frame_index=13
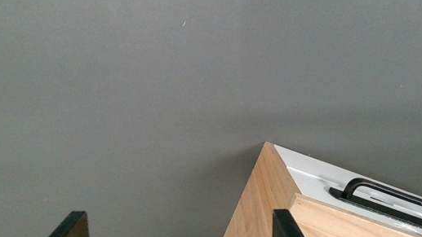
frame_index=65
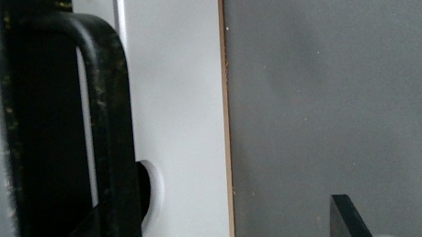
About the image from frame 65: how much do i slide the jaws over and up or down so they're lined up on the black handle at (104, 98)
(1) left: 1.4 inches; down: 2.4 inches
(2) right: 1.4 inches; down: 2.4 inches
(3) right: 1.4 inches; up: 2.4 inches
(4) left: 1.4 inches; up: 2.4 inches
(4) left: 1.4 inches; up: 2.4 inches
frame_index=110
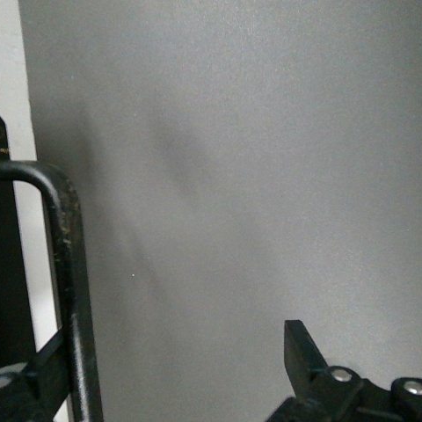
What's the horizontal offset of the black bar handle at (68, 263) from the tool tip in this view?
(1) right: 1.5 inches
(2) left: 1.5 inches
(2) left: 1.5 inches
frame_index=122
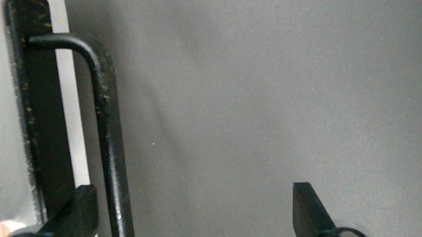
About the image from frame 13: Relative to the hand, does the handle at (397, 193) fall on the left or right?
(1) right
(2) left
(1) right
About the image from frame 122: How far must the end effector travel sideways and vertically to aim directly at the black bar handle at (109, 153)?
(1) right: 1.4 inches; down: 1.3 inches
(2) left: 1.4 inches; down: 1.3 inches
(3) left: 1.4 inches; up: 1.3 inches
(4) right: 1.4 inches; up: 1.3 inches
(3) left: 1.4 inches; up: 1.3 inches
